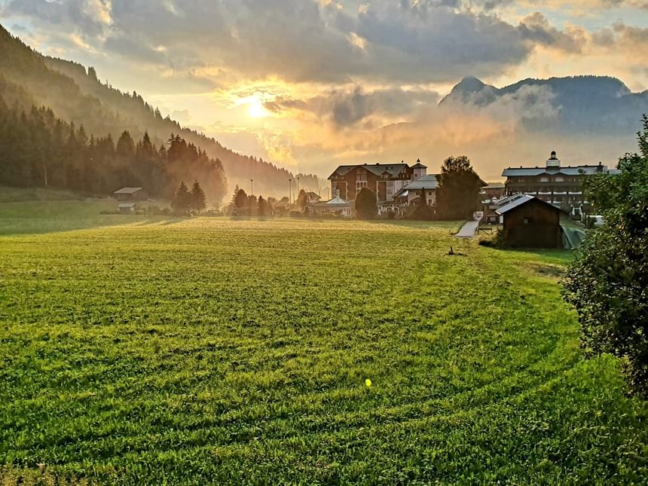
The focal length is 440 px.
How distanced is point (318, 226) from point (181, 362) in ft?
162

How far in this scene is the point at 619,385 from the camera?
925 centimetres

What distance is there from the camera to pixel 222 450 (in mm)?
7227

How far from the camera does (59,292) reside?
18.0 meters

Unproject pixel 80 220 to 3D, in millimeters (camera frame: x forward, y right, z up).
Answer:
(64125, -35139, 3259)

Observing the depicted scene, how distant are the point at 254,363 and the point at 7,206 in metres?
79.2

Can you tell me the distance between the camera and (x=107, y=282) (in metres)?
20.0

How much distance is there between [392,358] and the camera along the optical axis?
11195mm

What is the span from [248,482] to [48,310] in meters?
12.1

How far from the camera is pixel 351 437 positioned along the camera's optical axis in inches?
298

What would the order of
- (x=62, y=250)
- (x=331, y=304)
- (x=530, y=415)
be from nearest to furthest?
(x=530, y=415)
(x=331, y=304)
(x=62, y=250)

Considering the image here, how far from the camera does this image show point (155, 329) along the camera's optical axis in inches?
528

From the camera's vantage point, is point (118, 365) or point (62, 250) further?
point (62, 250)

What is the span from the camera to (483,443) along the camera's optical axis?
24.2ft

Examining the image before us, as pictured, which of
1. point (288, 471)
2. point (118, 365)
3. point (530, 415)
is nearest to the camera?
point (288, 471)

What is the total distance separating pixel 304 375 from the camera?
10.1 m

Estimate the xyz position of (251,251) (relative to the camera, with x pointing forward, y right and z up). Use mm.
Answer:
(32156, -5256, -599)

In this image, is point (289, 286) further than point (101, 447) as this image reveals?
Yes

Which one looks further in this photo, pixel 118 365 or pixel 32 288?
pixel 32 288

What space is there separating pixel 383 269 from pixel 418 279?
3237 mm

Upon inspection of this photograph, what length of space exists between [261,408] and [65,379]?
4.76 meters

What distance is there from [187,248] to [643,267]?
3015cm

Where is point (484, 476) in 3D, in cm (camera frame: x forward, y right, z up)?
(651, 235, -342)
